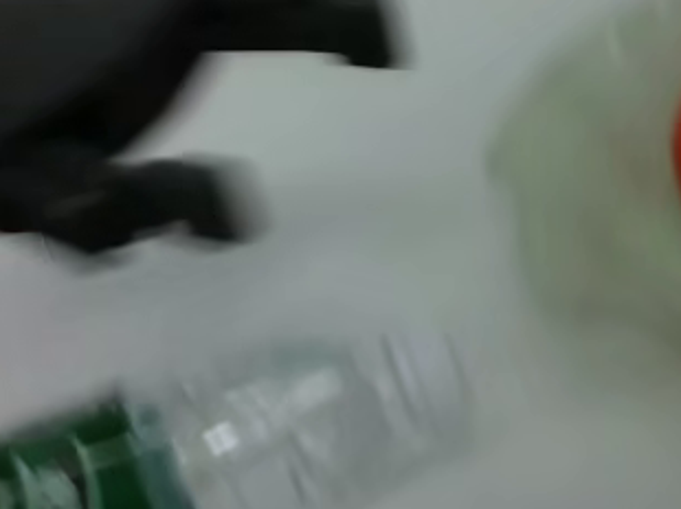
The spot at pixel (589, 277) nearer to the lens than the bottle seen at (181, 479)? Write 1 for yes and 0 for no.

0

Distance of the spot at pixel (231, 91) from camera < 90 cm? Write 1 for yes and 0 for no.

1

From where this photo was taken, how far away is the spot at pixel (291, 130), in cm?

56.9

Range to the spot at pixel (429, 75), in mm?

571

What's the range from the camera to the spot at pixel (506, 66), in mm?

558

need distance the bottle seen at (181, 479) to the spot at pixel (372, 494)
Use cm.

5.7

